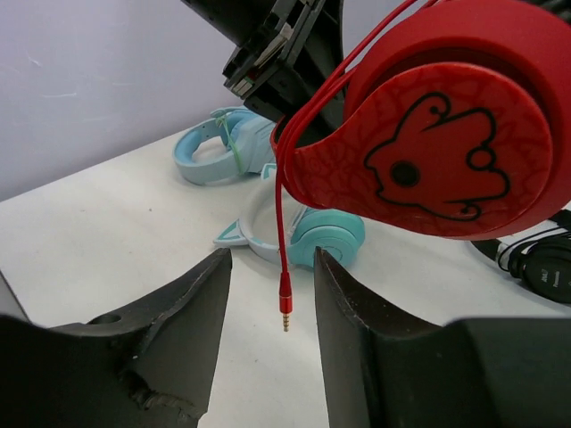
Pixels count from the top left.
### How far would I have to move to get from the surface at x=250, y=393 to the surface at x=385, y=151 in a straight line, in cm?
27.3

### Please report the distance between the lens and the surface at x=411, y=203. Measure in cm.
12.1

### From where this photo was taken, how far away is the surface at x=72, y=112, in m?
0.679

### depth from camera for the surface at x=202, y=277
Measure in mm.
108

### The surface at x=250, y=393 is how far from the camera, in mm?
310

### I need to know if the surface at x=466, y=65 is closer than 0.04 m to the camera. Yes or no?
no

